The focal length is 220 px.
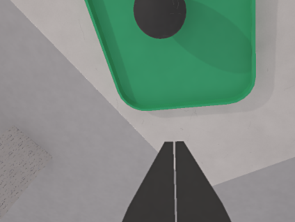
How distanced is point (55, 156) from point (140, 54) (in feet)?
5.971

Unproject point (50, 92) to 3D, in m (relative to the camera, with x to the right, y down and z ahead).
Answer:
(-0.601, -0.121, 1.482)

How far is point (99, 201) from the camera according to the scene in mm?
2062

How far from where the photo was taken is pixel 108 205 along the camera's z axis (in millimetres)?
2069

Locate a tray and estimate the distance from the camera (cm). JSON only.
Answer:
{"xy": [208, 29], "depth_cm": 17.9}

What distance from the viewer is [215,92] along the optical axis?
21.0 cm

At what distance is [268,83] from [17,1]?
0.244 metres

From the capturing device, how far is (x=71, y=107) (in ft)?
4.950

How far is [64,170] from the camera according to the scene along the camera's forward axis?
1.919m

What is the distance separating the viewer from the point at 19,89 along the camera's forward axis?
1.531 m

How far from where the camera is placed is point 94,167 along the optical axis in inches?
71.15

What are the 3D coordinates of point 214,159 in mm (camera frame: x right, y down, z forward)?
(83, 58, 263)

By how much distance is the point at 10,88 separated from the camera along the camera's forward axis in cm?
154.4

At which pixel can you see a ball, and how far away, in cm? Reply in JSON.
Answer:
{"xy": [159, 10], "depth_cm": 14.5}
